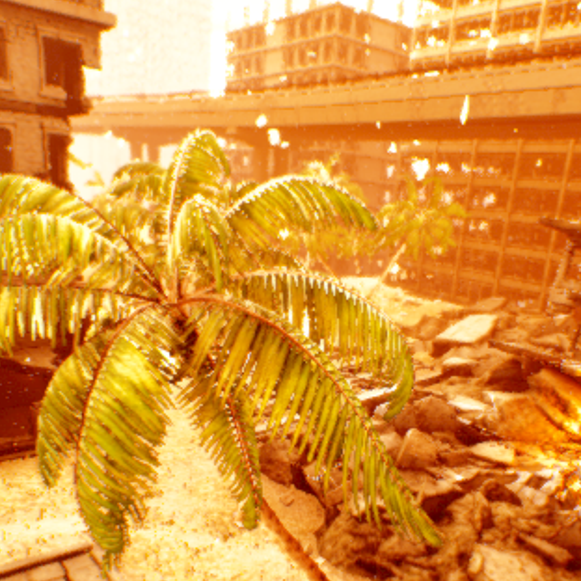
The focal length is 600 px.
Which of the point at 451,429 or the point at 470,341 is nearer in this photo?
the point at 451,429

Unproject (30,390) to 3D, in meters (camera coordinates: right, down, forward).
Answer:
(-12.70, 5.12, 29.54)

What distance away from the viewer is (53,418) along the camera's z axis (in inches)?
383

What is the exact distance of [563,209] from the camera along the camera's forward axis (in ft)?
173

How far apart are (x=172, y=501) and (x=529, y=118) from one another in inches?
1317

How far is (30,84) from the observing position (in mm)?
21453

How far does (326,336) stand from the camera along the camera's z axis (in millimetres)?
9687

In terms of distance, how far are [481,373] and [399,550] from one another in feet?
54.8

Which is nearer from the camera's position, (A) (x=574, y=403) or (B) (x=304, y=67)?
(A) (x=574, y=403)

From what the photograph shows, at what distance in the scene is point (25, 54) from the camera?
69.7 feet

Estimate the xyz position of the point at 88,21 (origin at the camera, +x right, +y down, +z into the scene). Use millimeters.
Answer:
(-6617, -8621, 21930)

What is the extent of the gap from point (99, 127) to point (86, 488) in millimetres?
82910

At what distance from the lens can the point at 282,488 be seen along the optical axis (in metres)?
20.5

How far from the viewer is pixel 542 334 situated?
35.1 m

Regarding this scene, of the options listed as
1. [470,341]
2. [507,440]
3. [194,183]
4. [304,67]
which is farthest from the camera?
[304,67]

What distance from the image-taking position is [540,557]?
47.6 ft

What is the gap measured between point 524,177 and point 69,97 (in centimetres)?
4316

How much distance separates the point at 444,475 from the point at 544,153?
139 ft

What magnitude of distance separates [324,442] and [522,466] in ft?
56.6

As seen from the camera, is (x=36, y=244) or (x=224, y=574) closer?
(x=36, y=244)

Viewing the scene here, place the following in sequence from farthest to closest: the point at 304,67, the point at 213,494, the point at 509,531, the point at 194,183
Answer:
the point at 304,67 > the point at 213,494 > the point at 509,531 > the point at 194,183

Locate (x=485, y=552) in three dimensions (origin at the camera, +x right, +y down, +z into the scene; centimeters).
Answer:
(497, 669, 1406)

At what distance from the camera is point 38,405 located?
22.8 m
